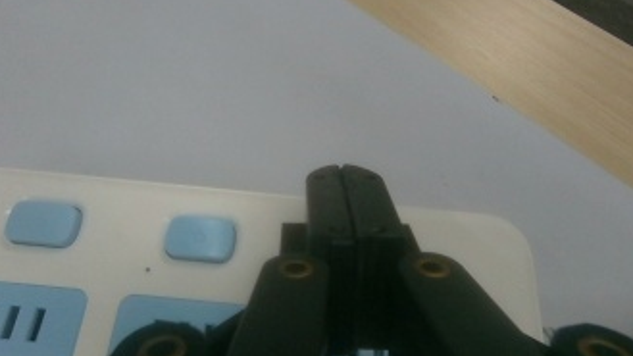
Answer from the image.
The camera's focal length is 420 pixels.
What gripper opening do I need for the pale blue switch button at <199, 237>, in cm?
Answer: 1.2 cm
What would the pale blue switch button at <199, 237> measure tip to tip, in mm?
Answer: 19 mm
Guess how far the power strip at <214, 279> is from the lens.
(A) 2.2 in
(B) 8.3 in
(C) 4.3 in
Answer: C
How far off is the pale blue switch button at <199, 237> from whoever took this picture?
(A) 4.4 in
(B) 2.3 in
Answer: A
